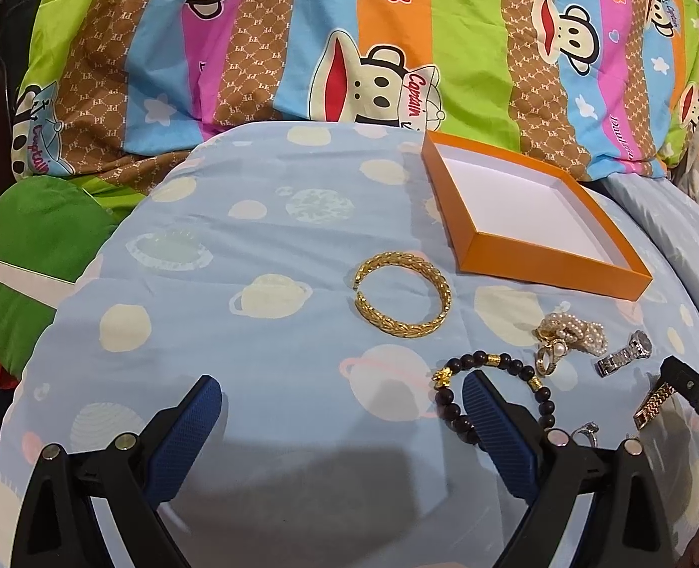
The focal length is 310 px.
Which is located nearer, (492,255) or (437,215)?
(492,255)

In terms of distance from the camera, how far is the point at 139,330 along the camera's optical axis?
0.140m

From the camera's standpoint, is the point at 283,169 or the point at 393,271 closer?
the point at 393,271

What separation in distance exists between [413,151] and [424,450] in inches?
12.50

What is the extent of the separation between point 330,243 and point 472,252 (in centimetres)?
9.3

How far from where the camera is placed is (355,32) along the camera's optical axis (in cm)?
35.8

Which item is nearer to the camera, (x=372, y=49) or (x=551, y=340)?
(x=551, y=340)

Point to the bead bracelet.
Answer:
[445,397]

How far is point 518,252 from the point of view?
181mm

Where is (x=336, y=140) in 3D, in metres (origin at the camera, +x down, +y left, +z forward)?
(-0.166, 0.014, 0.331)

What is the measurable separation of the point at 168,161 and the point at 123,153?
3.28 inches

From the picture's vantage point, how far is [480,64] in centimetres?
39.3

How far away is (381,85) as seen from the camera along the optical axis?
39.7 centimetres

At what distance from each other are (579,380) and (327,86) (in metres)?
0.482

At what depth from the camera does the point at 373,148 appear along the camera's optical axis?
324 mm

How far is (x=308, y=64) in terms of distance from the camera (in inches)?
15.62

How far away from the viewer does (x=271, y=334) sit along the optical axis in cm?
15.1

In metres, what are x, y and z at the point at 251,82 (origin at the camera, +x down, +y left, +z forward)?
(-0.328, 0.155, 0.404)
